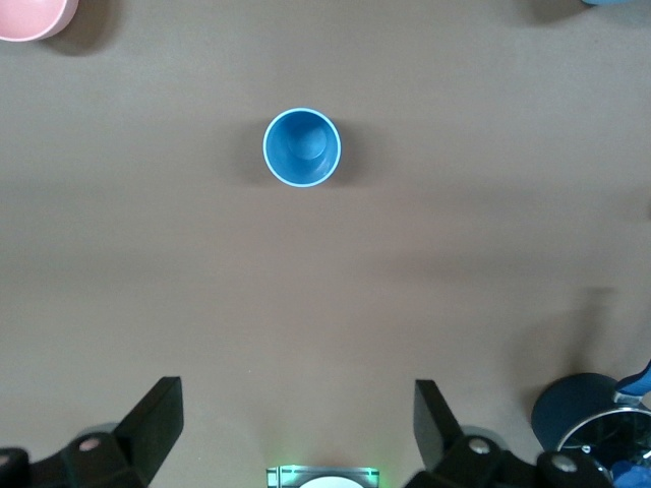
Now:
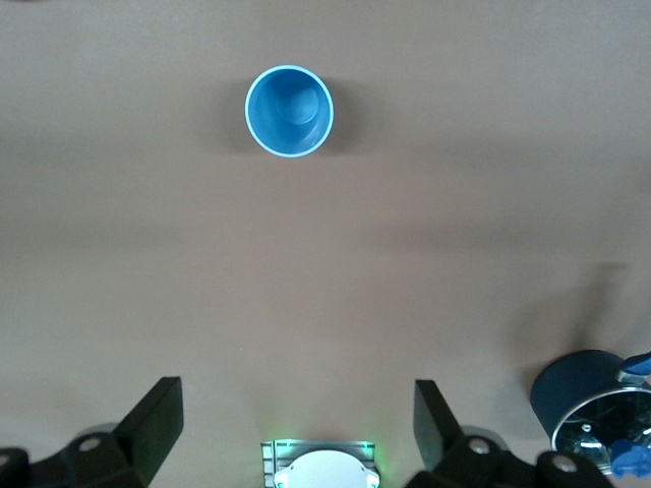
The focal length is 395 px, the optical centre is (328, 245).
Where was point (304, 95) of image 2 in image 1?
[313, 134]
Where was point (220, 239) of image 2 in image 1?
[233, 264]
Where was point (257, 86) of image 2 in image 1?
[274, 125]
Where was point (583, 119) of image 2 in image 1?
[564, 155]
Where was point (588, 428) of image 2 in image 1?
[588, 449]
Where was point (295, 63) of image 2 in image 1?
[307, 106]
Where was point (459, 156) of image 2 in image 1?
[453, 187]
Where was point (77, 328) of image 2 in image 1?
[94, 351]
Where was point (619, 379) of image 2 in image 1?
[615, 400]
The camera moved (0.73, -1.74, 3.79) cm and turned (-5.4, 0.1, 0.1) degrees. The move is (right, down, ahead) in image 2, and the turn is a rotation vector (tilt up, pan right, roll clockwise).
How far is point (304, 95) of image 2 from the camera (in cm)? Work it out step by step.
Same point in image 1: (313, 134)
Lens distortion: small
Corrected for the turn = (313, 134) rotated by (5.4, -0.1, -0.1) degrees = (312, 93)
Parallax in x = 312 - 304 = 8 px, too small to triangulate
Depth by eye ≈ 43.4 cm
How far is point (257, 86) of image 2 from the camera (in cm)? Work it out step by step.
Same point in image 1: (274, 125)
Lens distortion: small
Corrected for the turn = (274, 125) rotated by (5.4, -0.1, -0.1) degrees = (271, 83)
Parallax in x = 271 - 257 = 14 px
Pixels from centre = 271 - 328 = -57 px
Depth = (focal length * move right - pixels from centre * move ahead) / parallax = (395 * 0.73 - (-57) * 3.79) / 14 = (288.35 - (-216.03)) / 14 = 504.38 / 14 = 36.0 cm
